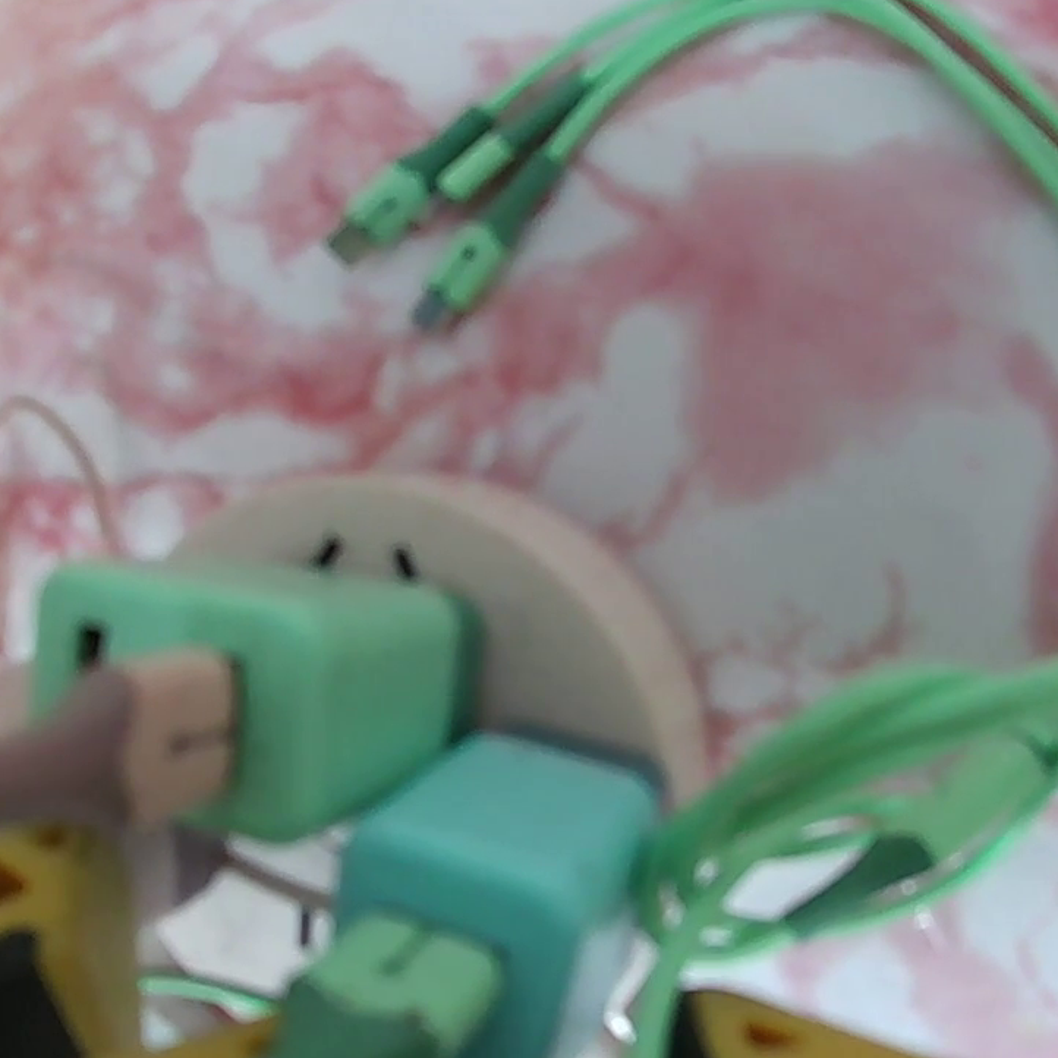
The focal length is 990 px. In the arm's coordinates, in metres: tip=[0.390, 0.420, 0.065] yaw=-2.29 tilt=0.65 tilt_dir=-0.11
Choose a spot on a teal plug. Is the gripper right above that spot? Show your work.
Teal plug: pixel (501, 879)
Going straight down, the gripper lands at: (543, 1048)
Gap right in the picture ~ -0.004 m
Gap up in the picture ~ 0.019 m
Picture right, in the arm's axes = (cos(yaw), sin(yaw)) = (cos(-2.29), sin(-2.29)) = (-0.659, -0.752)
Picture up, in the arm's axes = (-sin(yaw), cos(yaw)) = (0.752, -0.659)
Move = gap right * picture right + gap up * picture up = -0.004 * (-0.659, -0.752) + 0.019 * (0.752, -0.659) = (0.017, -0.010) m
Target = tip + move = (0.390, 0.420) + (0.017, -0.010) = (0.407, 0.410) m
Distance to move = sqrt(0.017**2 + (-0.010)**2) = 0.01972 m
Lined up (within 0.02 m)? 0.01972 < 0.02, so yes
